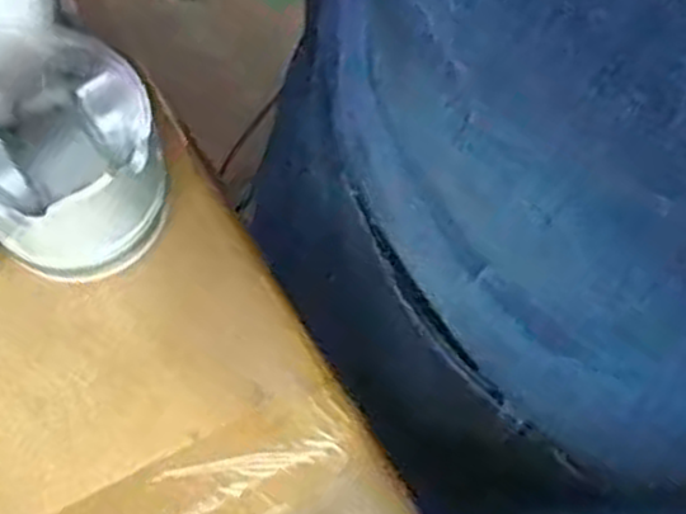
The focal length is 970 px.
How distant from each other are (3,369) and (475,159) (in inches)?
10.17

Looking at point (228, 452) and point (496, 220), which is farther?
point (228, 452)

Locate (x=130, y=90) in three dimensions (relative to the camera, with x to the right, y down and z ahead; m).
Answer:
(-0.093, -0.072, 0.416)

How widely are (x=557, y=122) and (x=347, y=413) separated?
0.829 ft

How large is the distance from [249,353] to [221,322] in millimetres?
20

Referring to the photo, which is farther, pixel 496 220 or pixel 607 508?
pixel 607 508

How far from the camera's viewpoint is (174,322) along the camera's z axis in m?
0.464

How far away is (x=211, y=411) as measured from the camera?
0.452 metres

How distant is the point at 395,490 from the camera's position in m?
0.453

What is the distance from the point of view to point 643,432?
1.296 ft

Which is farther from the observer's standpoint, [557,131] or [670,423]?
[670,423]

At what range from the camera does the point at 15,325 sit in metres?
0.451

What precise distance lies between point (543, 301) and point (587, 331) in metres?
0.018

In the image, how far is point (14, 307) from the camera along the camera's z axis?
45.2 cm

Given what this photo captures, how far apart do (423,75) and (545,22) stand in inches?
4.20

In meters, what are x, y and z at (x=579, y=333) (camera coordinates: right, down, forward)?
(0.080, 0.027, 0.346)

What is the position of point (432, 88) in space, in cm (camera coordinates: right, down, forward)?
(2.7, -5.2, 31.1)

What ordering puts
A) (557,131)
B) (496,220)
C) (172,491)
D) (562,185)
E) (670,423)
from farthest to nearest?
1. (172,491)
2. (670,423)
3. (496,220)
4. (562,185)
5. (557,131)

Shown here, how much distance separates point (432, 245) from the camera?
0.399 m

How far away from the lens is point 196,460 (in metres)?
0.443

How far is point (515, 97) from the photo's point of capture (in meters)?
0.247

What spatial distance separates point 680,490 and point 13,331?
1.022 ft

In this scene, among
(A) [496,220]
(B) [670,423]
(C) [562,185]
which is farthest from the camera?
(B) [670,423]
